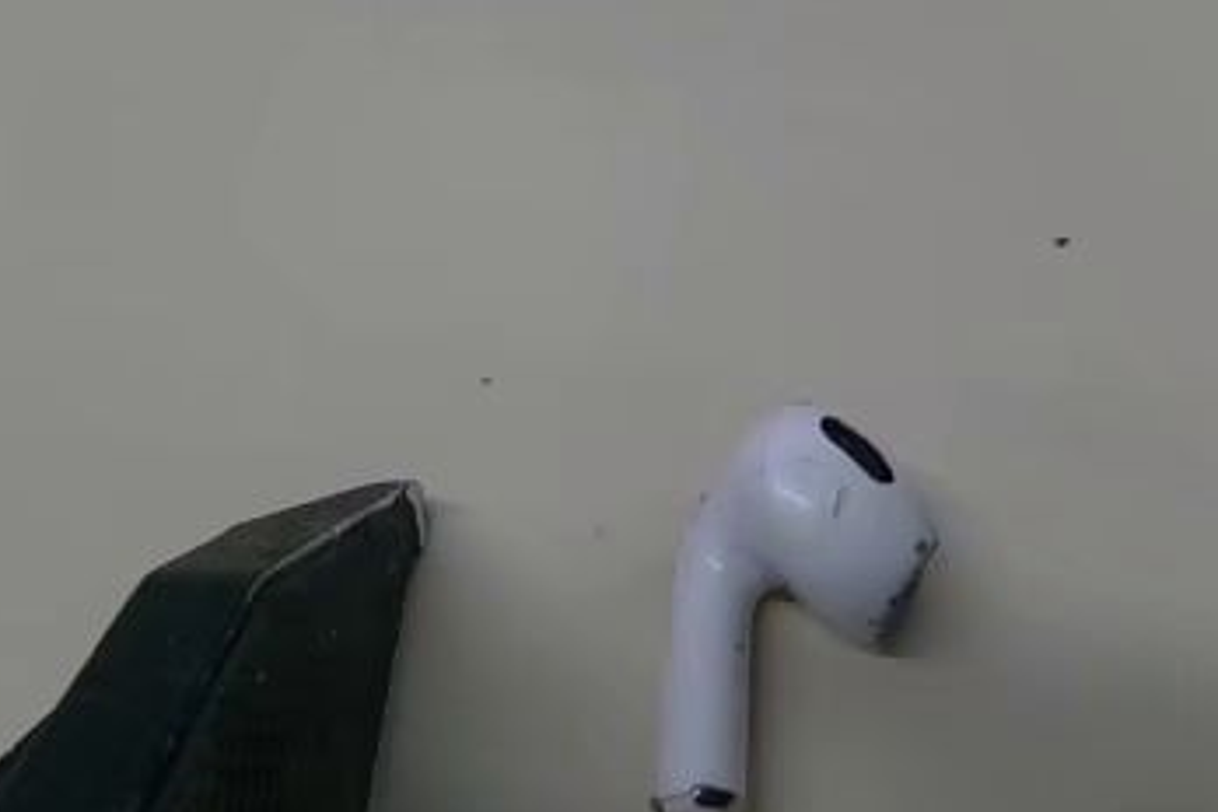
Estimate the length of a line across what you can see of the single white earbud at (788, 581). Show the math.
Physical size ≈ 2.9 cm
Edge pixels: (658, 756), (884, 454)
Apparent size = sqrt((884 - 658)^2 + (756 - 454)^2) = 377 px
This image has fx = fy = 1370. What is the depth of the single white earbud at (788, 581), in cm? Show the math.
Depth = focal length * physical size / apparent size = 1370 * 2.9 / 377 = 10.5 cm
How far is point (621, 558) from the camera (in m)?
0.108
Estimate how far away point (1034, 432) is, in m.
0.117
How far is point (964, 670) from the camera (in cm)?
10.6
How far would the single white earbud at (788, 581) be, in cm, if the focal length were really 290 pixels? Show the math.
Depth = focal length * physical size / apparent size = 290 * 2.9 / 377 = 2.2 cm
